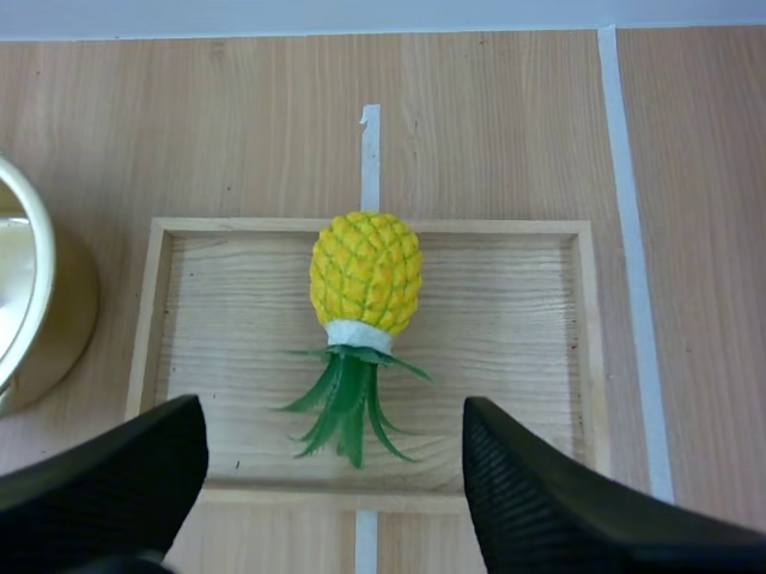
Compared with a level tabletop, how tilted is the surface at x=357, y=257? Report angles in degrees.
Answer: 5 deg.
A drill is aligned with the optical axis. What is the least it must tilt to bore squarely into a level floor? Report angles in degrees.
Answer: 13 deg.
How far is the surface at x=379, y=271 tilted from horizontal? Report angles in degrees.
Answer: 20 deg.
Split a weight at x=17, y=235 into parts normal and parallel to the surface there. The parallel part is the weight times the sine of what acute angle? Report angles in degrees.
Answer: 6 deg.
